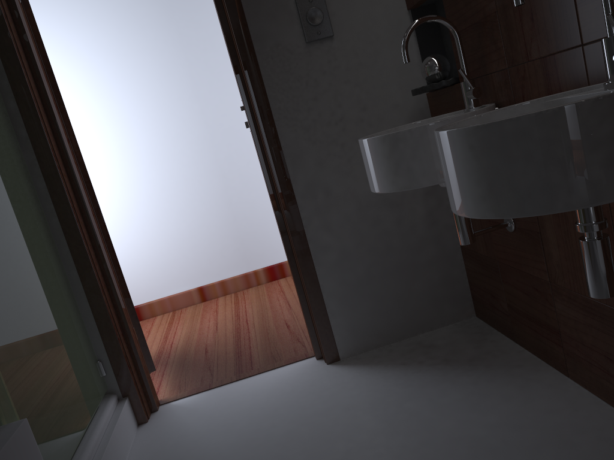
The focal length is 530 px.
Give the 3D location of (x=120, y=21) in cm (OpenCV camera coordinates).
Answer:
(-117, -131, 335)

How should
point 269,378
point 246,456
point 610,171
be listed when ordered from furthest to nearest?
point 269,378 > point 246,456 > point 610,171

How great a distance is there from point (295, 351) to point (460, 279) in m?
0.80

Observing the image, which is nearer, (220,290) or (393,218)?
(393,218)

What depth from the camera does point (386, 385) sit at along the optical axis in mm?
1893

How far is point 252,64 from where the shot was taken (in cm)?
198

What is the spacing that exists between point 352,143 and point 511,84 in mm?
712

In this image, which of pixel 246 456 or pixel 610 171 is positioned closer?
pixel 610 171

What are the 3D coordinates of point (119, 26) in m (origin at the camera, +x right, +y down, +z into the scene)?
(-1.19, -1.29, 3.36)

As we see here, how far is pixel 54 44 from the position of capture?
3.32 m

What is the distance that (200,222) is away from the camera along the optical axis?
3602 mm

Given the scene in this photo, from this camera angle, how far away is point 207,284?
3.67 m

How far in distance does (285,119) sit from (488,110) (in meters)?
0.81

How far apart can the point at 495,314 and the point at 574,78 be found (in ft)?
3.51

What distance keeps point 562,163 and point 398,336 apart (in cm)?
149

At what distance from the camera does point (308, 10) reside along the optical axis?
196 cm

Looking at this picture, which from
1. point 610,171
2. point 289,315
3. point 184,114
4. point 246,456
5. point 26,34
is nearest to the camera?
point 610,171

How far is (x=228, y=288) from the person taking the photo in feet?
12.0

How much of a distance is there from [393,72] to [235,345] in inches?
59.5

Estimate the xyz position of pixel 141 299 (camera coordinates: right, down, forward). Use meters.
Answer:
(-1.12, 0.48, 3.62)

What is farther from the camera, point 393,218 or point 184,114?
point 184,114

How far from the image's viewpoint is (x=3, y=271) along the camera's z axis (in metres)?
1.51

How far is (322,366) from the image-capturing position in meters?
2.19
